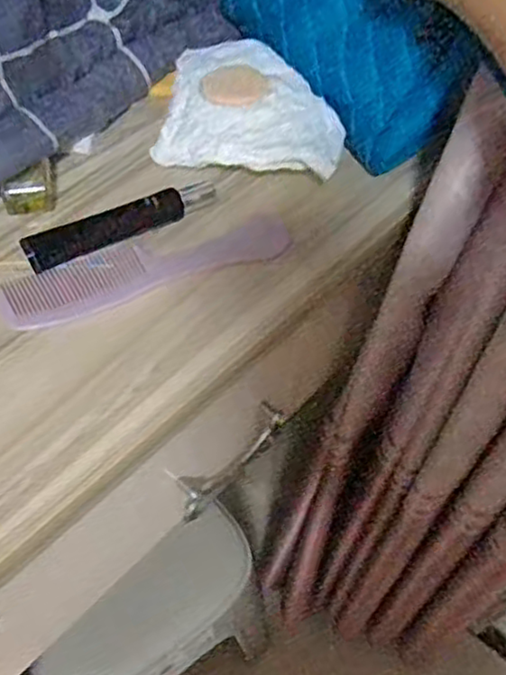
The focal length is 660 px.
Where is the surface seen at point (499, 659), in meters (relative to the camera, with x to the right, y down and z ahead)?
(0.375, 0.494, 0.995)

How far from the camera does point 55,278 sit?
450mm

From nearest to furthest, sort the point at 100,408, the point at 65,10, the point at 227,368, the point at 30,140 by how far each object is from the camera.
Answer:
the point at 100,408
the point at 227,368
the point at 30,140
the point at 65,10

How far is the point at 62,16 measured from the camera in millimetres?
556

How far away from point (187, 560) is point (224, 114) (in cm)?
43.1

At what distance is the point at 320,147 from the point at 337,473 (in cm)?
31.8

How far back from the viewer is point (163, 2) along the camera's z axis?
0.61 meters

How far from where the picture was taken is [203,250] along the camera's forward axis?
487 mm

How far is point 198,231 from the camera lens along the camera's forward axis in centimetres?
49.5

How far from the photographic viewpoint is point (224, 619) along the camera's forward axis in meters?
0.71

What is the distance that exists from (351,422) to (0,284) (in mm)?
348

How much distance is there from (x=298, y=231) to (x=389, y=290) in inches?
3.29

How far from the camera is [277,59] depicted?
579 millimetres

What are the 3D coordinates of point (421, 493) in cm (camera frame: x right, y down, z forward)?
(16.1, 15.2, 64.1)

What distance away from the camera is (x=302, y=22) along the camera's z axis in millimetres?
561

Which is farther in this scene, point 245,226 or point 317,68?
point 317,68

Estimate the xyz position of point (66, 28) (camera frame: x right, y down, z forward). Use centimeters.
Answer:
(-15.2, -24.5, 55.8)

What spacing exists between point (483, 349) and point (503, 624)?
27.33 inches

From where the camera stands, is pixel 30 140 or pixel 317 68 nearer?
pixel 30 140

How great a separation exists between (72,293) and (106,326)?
0.05 metres

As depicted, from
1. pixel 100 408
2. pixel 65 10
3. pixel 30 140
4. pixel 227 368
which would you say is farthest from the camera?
pixel 65 10

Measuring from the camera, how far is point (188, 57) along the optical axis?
0.58 m

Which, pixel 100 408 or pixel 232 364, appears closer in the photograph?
pixel 100 408
